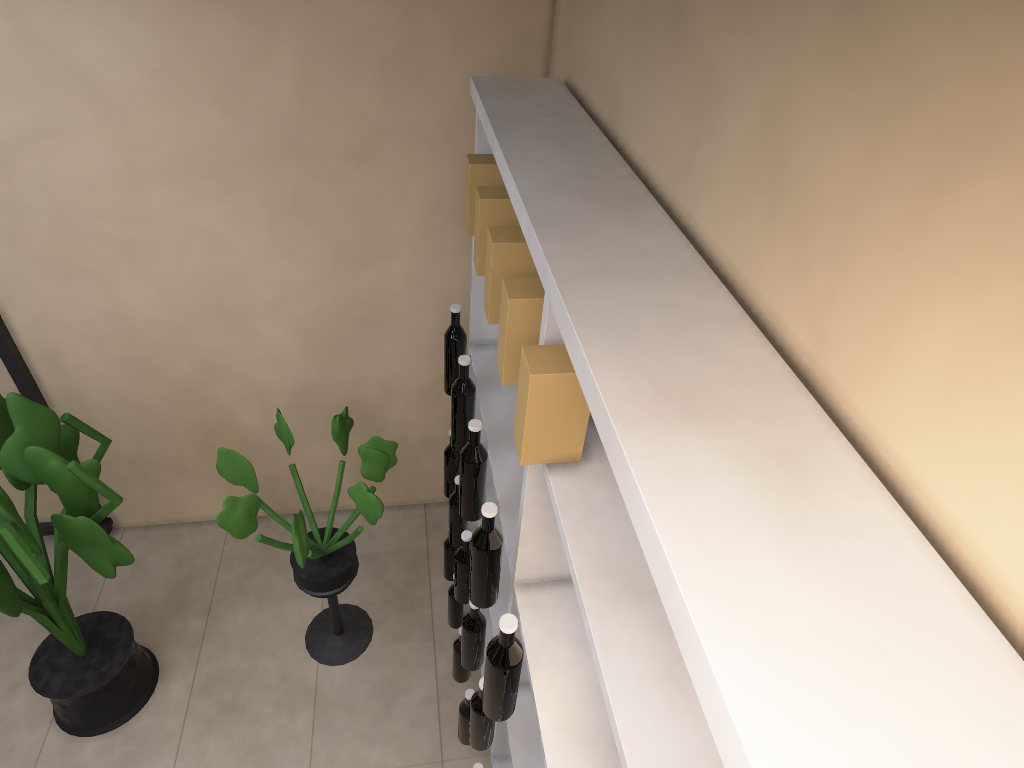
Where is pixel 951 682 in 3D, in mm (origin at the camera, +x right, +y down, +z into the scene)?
(435, 296, 627)

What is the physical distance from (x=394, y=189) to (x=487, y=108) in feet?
2.96

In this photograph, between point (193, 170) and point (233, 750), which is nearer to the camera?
point (193, 170)

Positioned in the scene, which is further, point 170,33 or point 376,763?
point 376,763

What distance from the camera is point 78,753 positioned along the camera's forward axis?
9.452 feet

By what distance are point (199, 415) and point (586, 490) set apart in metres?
2.72

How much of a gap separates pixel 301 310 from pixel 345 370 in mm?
419

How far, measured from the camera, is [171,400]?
3.30 m

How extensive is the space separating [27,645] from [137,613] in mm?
503

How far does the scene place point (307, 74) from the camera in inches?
95.84

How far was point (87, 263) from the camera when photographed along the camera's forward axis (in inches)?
108.95

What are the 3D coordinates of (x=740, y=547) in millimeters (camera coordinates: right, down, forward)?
(266, 190, 737)

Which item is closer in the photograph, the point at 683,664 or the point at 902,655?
the point at 902,655

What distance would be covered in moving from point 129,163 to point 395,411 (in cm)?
171.8

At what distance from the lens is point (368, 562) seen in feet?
12.34

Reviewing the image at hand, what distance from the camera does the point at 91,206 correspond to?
261.8cm

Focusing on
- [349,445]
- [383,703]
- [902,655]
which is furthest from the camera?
[349,445]

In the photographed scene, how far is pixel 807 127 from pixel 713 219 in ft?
1.04

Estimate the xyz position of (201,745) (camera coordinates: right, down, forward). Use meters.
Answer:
(-1.443, 1.680, 2.941)

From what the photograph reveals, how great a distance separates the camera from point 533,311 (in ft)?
4.90

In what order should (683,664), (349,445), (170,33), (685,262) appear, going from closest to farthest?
(683,664), (685,262), (170,33), (349,445)

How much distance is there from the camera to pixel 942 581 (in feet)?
2.36

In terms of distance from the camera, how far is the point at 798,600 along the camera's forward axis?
68.7cm
